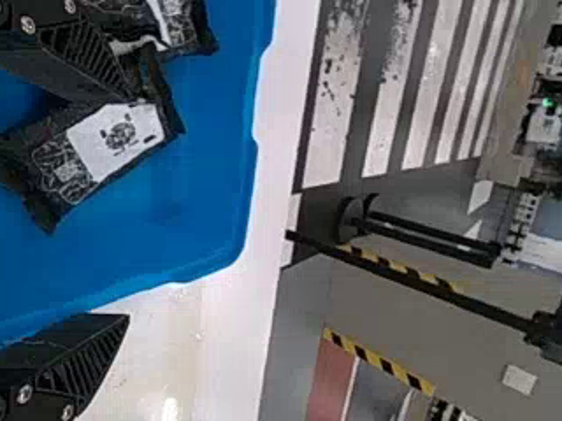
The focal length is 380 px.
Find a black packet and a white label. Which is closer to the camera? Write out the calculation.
Black packet: at (58, 158), depth ≈ 24.8 cm
White label: at (120, 132), depth ≈ 27.6 cm
Comparison: 24.8 < 27.6
Closer to the camera: black packet
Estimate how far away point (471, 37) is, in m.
3.622
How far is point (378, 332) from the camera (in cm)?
247.0
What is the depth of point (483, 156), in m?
5.846
